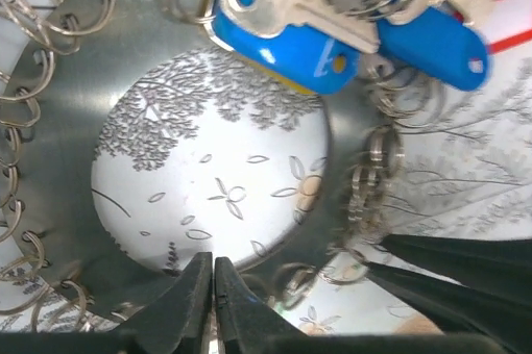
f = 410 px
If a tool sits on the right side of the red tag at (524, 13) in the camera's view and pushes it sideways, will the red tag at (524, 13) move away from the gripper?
no
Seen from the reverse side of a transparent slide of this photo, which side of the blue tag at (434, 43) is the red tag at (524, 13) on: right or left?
left
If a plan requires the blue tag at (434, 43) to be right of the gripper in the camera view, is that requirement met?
yes
